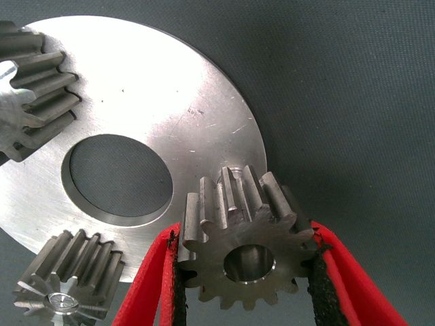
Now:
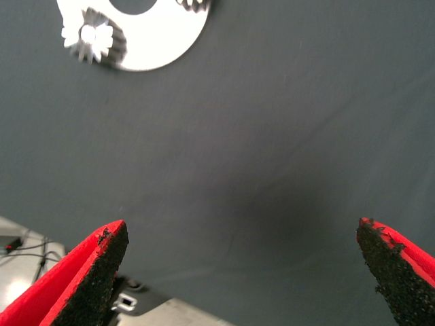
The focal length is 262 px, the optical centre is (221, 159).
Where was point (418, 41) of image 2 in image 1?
out of view
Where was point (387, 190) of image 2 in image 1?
out of view
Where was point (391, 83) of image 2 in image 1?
out of view
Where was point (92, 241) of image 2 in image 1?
on the gripper
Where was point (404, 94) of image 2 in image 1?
out of view
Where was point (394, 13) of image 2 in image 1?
out of view
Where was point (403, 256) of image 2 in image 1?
on the gripper
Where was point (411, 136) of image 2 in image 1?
out of view
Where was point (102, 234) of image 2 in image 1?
on the gripper
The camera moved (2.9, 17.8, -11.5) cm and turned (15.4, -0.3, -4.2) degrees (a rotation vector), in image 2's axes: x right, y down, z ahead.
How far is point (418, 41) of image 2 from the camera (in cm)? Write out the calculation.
Match in image 1: out of view, so can't triangulate
Estimated depth ≈ 23.5 cm
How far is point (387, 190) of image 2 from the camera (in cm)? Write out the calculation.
Match in image 1: out of view, so can't triangulate
Estimated depth ≈ 26.5 cm
